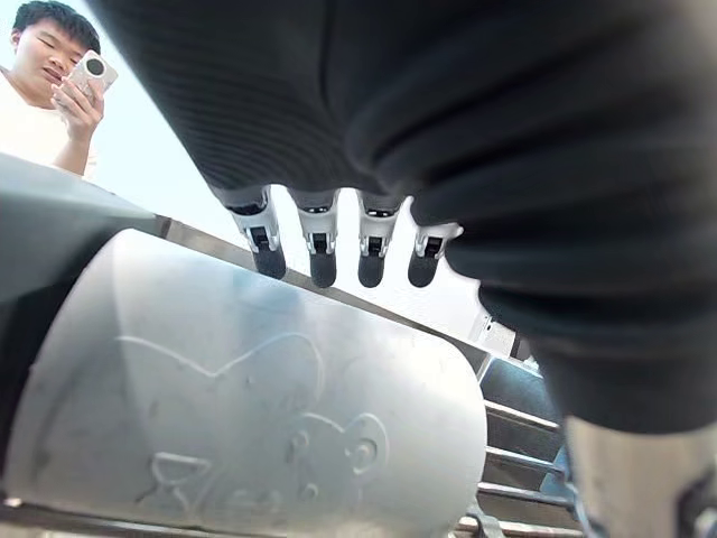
<question>What's the camera depth reading for the point at (x=115, y=207)?</question>
<answer>About 12.4cm</answer>
<question>What's the camera depth reading for the point at (x=57, y=308)?</question>
<answer>About 9.9cm</answer>
<question>What's the camera depth reading for the point at (x=660, y=409)?</question>
<answer>About 6.5cm</answer>
<question>What's the camera depth reading for the point at (x=307, y=108)?</question>
<answer>About 6.5cm</answer>
<question>What's the camera depth reading for the point at (x=113, y=269)?</question>
<answer>About 9.1cm</answer>
<question>What's the camera depth reading for the point at (x=555, y=222)?</question>
<answer>About 5.9cm</answer>
<question>The point at (x=381, y=337) is how far from the camera?</question>
<answer>About 12.2cm</answer>
<question>distance from the point at (x=660, y=409) to the point at (x=113, y=269)?</question>
<answer>About 12.9cm</answer>
